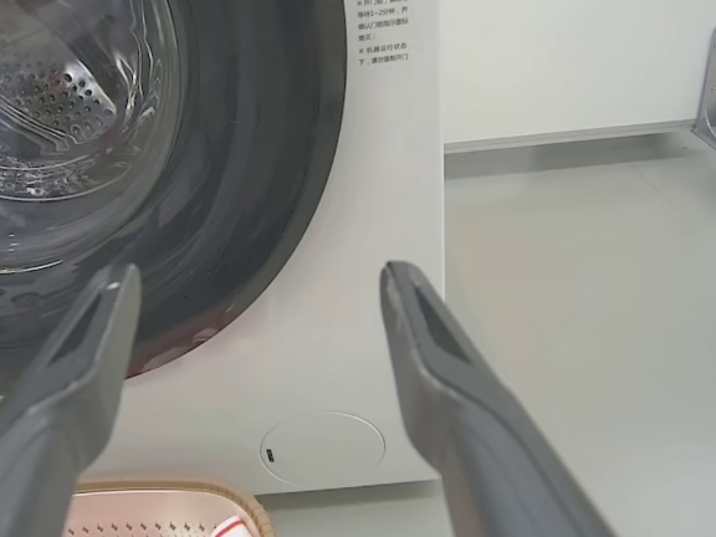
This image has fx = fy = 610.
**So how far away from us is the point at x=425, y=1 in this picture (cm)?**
About 37.0 cm.

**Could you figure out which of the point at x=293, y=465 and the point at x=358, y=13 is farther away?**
The point at x=293, y=465.

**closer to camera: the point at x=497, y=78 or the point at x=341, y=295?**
The point at x=341, y=295.

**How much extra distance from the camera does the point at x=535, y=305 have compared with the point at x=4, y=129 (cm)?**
About 45.8 cm.

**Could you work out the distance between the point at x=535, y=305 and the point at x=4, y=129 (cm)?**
About 69.5 cm.

